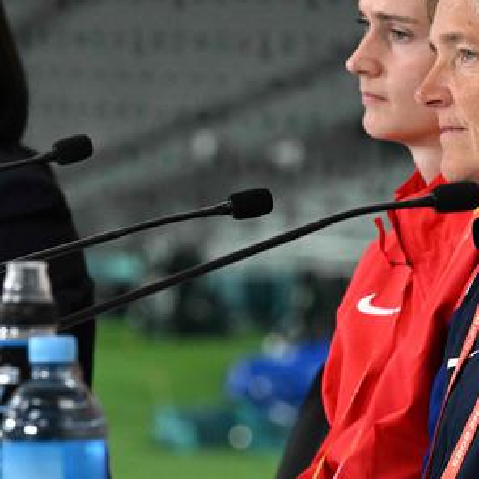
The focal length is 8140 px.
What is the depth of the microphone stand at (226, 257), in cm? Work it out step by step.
Endpoints: (62, 319), (434, 198)
Real span ≈ 26.0 cm
Apparent span = √((434 - 62)² + (319 - 198)²) = 391 px
Distance from the camera = focal length × real span / apparent span = 8140 × 26.0 / 391 = 541.3 cm
